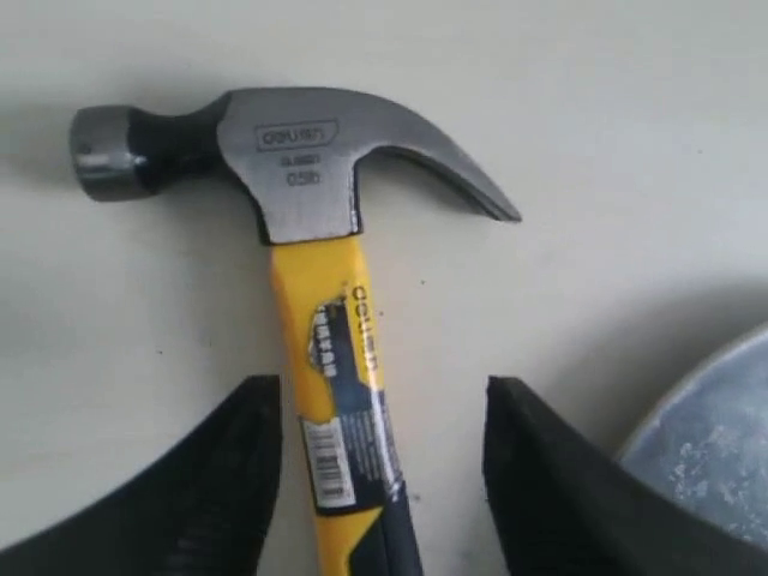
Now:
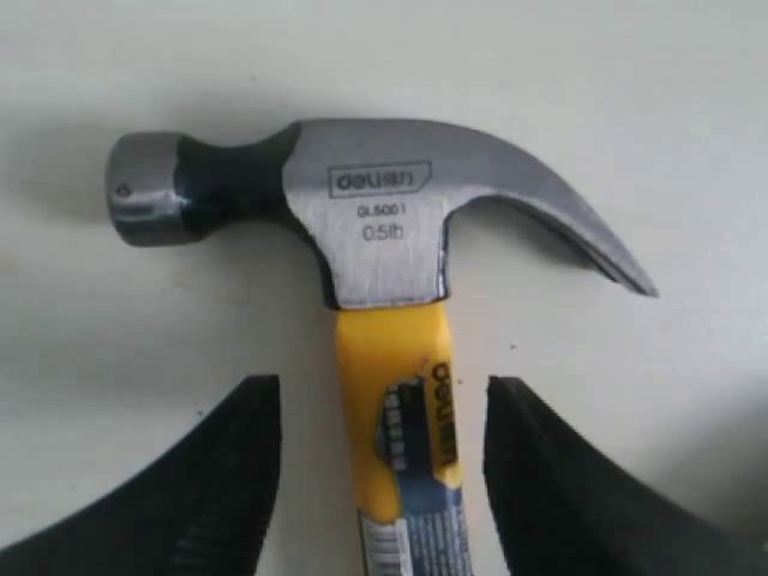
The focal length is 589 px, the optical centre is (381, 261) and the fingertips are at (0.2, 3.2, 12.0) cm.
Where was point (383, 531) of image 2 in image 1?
[321, 429]
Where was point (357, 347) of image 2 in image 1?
[288, 275]
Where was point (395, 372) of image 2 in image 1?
[321, 294]
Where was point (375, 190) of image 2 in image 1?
[294, 144]
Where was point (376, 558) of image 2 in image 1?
[316, 453]
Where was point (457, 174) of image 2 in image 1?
[359, 129]
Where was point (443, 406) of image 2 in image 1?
[363, 321]
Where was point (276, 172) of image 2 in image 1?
[212, 131]
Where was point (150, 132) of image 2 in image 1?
[103, 106]
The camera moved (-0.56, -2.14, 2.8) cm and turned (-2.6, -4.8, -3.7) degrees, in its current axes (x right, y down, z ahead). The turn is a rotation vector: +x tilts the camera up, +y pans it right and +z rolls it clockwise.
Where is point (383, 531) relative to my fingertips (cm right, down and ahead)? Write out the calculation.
Same point in image 1: (321, 429)
Lens distortion: small
Without the rotation = (321, 429) rotated by (2.6, 4.8, 3.7) degrees = (361, 397)
Shift in y = 397 - 531 = -134 px
Pixels from centre = 397 - 261 = 136 px
Depth = (focal length * move down - pixels from centre * move ahead) / shift = (589 * (-2.14) - 136 * 2.8) / (-134) = (-1260.46 - 380.8) / (-134) = -1641.26 / (-134) = 12.2 cm
Right of the camera = (x - centre x) * depth / focal length = (383 - 381) * 12.2 / 589 = 0.0 cm
Down from the camera = (y - centre y) * depth / focal length = (531 - 261) * 12.2 / 589 = 5.6 cm
From the fingertips = (right, down, depth) - fingertips = (0.0, 5.6, 12.2) - (0.2, 3.2, 12.0) = (-0.2, 2.4, 0.2) cm
Is that point where the fingertips would close? no
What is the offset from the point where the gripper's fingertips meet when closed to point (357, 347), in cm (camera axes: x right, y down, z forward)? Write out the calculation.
Same point in image 1: (288, 275)
Lens distortion: small
Without the rotation = (288, 275) rotated by (2.6, 4.8, 3.7) degrees = (338, 244)
Shift in y = 244 - 347 = -103 px
Pixels from centre = 244 - 261 = -17 px
Depth = (focal length * move down - pixels from centre * move ahead) / shift = (589 * (-2.14) - (-17) * 2.8) / (-103) = (-1260.46 - (-47.6)) / (-103) = -1212.86 / (-103) = 11.8 cm
Right of the camera = (x - centre x) * depth / focal length = (357 - 381) * 11.8 / 589 = -0.5 cm
Down from the camera = (y - centre y) * depth / focal length = (347 - 261) * 11.8 / 589 = 1.7 cm
From the fingertips = (right, down, depth) - fingertips = (-0.5, 1.7, 11.8) - (0.2, 3.2, 12.0) = (-0.7, -1.5, -0.2) cm
Is that point where the fingertips would close? maybe
